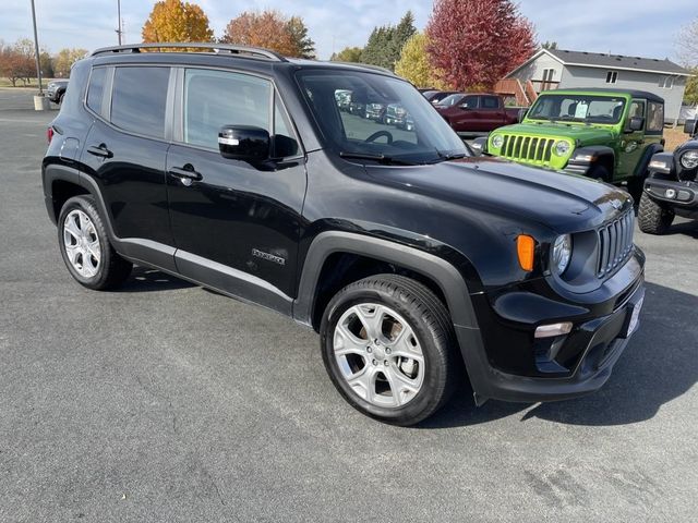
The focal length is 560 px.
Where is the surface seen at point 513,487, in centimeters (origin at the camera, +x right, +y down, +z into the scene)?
(74, 103, 252)

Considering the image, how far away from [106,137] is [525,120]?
25.2ft

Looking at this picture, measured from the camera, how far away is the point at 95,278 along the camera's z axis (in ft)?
14.7

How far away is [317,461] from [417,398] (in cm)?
58

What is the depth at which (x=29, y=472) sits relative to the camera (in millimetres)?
2463

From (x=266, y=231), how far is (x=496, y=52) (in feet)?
118

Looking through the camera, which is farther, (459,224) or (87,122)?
(87,122)

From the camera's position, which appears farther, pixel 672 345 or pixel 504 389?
pixel 672 345

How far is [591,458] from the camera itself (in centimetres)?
275

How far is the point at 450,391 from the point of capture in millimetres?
2750

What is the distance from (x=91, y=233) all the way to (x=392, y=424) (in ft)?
9.69

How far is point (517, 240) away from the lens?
8.20 feet

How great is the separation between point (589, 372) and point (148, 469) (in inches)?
84.5

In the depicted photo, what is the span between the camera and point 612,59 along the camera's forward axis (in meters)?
44.9

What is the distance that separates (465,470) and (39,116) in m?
25.7

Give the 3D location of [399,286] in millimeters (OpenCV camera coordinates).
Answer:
(251, 122, 2756)

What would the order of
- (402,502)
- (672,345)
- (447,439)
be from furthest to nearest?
(672,345) → (447,439) → (402,502)

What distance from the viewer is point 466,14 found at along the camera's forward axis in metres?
34.0

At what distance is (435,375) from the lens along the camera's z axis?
270 centimetres

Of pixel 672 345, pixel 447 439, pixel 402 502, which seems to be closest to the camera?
pixel 402 502

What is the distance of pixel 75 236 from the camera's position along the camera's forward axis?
4555 mm

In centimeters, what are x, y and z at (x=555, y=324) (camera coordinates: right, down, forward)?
(94, 28, 252)
